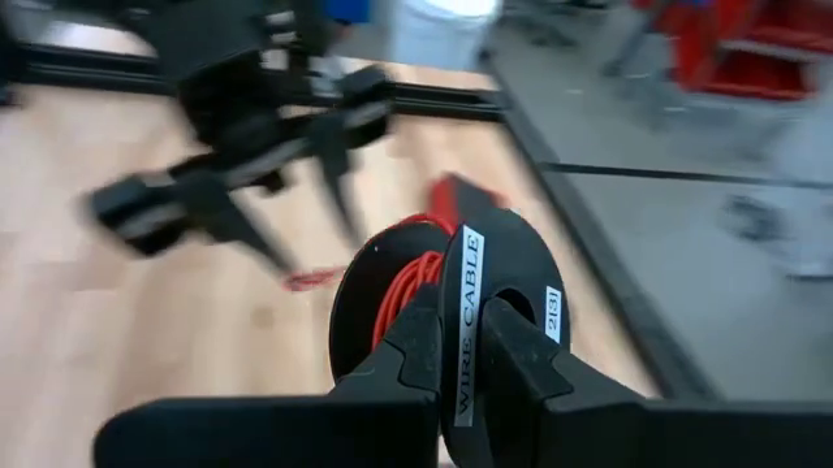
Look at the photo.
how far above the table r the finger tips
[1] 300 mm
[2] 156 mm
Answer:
1
